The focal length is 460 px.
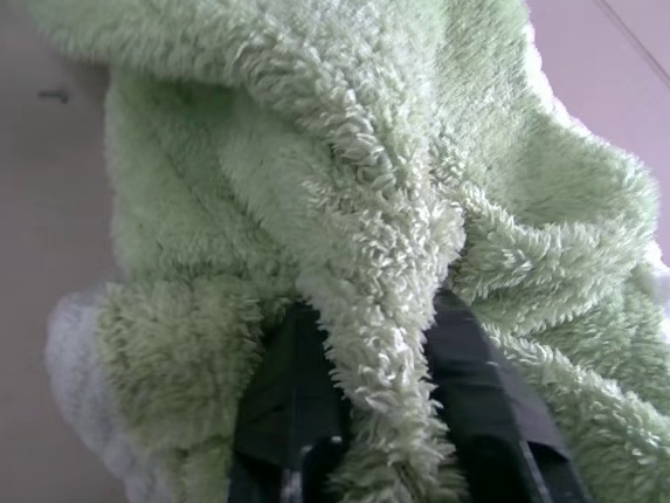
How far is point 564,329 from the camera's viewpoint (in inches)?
3.71

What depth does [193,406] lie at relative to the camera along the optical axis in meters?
0.07

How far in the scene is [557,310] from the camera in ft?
0.30

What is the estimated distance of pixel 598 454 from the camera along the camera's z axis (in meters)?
0.07

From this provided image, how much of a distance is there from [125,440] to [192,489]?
0.01m

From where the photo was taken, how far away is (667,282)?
10.0cm

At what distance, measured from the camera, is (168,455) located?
7.0 cm

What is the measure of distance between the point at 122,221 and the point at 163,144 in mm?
16

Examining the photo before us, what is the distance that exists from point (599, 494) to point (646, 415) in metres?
0.01

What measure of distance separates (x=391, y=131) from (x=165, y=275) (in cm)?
4.5

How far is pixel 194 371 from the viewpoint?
0.07 metres

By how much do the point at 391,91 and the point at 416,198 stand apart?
16 mm

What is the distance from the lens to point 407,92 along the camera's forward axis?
0.236 feet

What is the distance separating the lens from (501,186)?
100 millimetres

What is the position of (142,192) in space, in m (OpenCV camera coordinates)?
(-0.036, -0.011, 0.084)

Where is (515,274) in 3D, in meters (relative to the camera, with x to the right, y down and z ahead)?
(0.033, 0.004, 0.087)

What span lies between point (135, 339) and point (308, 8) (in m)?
0.06

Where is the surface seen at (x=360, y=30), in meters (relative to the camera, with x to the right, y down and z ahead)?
(0.004, -0.034, 0.070)

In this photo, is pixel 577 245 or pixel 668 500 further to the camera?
pixel 577 245

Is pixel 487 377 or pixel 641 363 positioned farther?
pixel 641 363

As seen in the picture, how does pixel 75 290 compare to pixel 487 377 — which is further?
pixel 75 290
